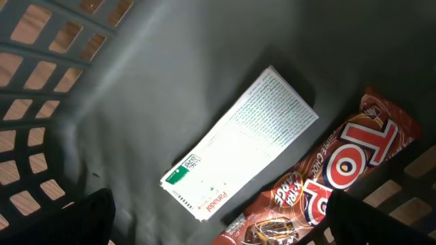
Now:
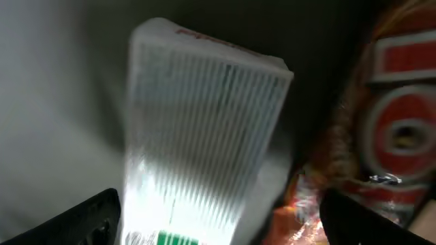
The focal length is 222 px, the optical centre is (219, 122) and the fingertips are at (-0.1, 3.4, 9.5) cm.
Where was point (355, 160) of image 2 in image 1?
[321, 171]
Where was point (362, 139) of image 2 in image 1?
[327, 162]
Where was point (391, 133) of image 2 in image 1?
[340, 163]
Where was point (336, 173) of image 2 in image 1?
[310, 174]
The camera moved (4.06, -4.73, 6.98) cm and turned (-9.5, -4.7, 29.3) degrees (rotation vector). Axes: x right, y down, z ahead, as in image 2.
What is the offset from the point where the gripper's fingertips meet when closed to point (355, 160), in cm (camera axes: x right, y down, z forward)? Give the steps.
In image 1: (321, 171)
Lens distortion: small
Without the rotation = (321, 171) rotated by (9.5, 4.7, -29.3) degrees = (345, 74)
Shift in y = 74 - 160 = -86 px
Pixels from centre = 74 - 122 = -48 px
Depth = (focal length * move down - pixels from centre * move ahead) / shift = (222 * (-4.73) - (-48) * 6.98) / (-86) = (-1050.06 - (-335.04)) / (-86) = -715.02 / (-86) = 8.3 cm
Right of the camera = (x - centre x) * depth / focal length = (355 - 219) * 8.3 / 222 = 5.1 cm
Down from the camera = (y - centre y) * depth / focal length = (160 - 122) * 8.3 / 222 = 1.4 cm
Offset = (right, down, depth) - fingertips = (5.1, 1.4, 8.3) - (-0.1, 3.4, 9.5) = (5.2, -2.0, -1.2) cm
If I closed now, would that point be between the fingertips? no
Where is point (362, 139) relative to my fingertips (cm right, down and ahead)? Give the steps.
In image 1: (327, 162)
Lens distortion: small
Without the rotation = (327, 162) rotated by (9.5, 4.7, -29.3) degrees = (347, 62)
Shift in y = 62 - 139 = -77 px
Pixels from centre = 62 - 122 = -60 px
Depth = (focal length * move down - pixels from centre * move ahead) / shift = (222 * (-4.73) - (-60) * 6.98) / (-77) = (-1050.06 - (-418.8)) / (-77) = -631.26 / (-77) = 8.2 cm
Right of the camera = (x - centre x) * depth / focal length = (362 - 219) * 8.2 / 222 = 5.3 cm
Down from the camera = (y - centre y) * depth / focal length = (139 - 122) * 8.2 / 222 = 0.6 cm
Offset = (right, down, depth) - fingertips = (5.3, 0.6, 8.2) - (-0.1, 3.4, 9.5) = (5.4, -2.8, -1.3) cm
If I closed now, would that point be between the fingertips? no
